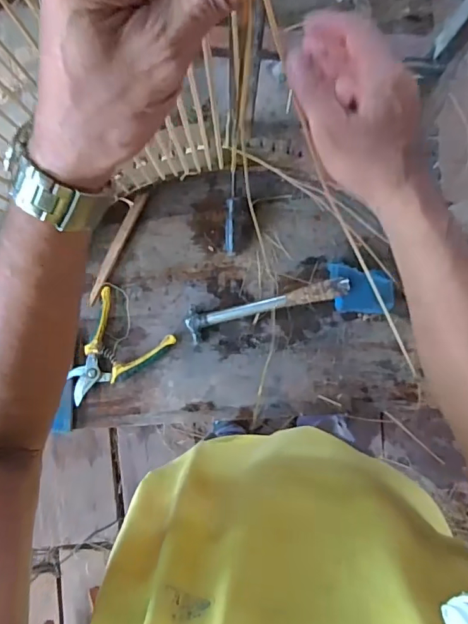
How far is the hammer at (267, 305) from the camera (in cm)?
67.0
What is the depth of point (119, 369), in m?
0.719
